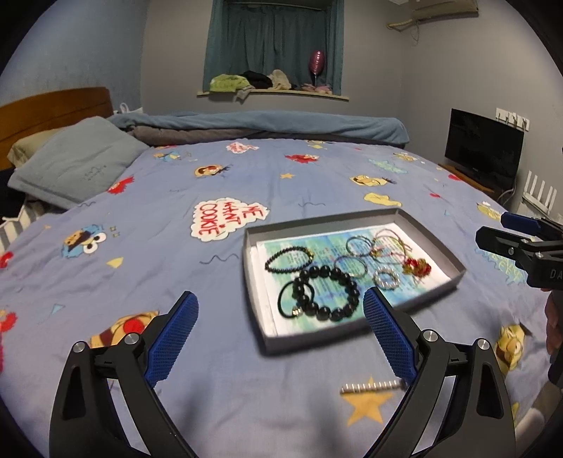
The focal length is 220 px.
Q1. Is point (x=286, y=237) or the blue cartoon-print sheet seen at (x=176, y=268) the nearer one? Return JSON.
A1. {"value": "blue cartoon-print sheet seen at (x=176, y=268)"}

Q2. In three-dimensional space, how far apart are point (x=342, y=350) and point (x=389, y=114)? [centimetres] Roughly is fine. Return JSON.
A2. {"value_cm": 277}

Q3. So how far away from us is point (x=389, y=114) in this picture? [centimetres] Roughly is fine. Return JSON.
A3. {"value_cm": 211}

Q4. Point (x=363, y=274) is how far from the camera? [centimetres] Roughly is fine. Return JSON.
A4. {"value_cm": 28}

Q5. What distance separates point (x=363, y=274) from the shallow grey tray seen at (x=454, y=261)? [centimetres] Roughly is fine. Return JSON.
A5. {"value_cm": 15}

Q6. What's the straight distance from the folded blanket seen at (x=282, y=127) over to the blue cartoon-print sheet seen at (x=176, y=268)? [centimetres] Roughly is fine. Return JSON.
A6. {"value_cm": 102}

